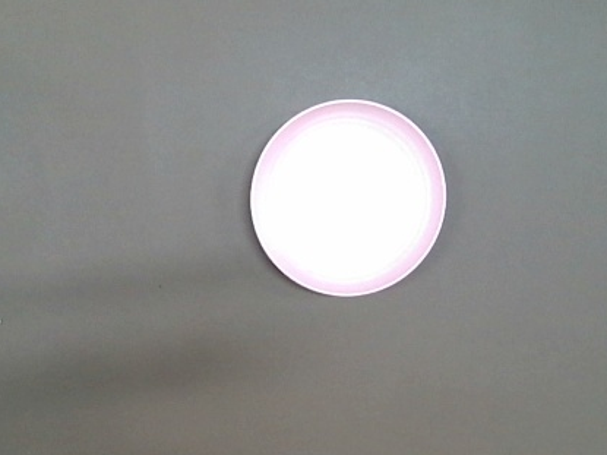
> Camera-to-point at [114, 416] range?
61.1 centimetres
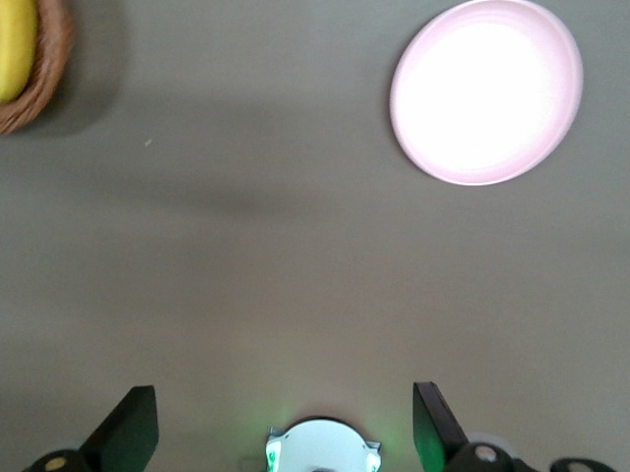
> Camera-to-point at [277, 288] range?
61.1 centimetres
